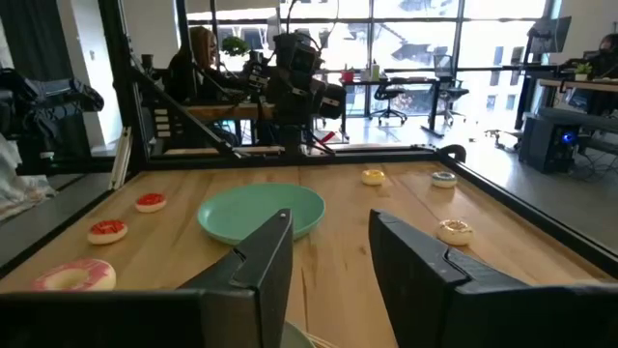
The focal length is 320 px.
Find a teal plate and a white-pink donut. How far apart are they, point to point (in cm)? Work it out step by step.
Teal plate: pixel (238, 209), depth ~ 53.2 cm
White-pink donut: pixel (87, 275), depth ~ 33.9 cm
Offset in the image plane ~ 13.4 cm
Depth offset = 53.2 - 33.9 = 19.3 cm
Total distance = sqrt(offset in the image plane**2 + depth offset**2) = sqrt(13.4**2 + 19.3**2) = 23.5 cm
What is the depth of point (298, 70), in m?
0.59
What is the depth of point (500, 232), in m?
0.46
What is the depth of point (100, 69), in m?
3.34
